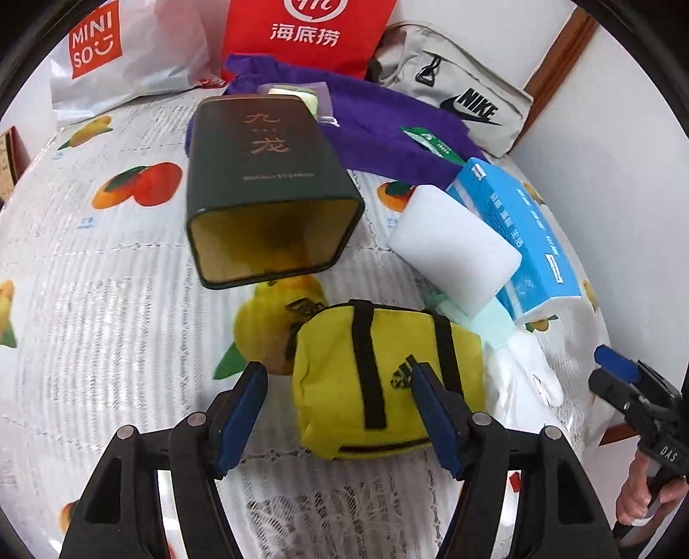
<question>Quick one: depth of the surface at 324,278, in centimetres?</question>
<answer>About 16.1 centimetres.</answer>
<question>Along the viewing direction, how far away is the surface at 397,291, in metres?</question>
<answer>About 0.173 metres.</answer>
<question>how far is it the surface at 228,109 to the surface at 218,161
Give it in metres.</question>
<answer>About 0.061 metres.</answer>
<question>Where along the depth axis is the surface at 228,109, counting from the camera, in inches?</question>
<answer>About 4.7 inches.</answer>
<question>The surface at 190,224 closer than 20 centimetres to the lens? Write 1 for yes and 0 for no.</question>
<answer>1</answer>
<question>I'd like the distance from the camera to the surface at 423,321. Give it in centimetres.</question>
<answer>About 13.8 centimetres.</answer>
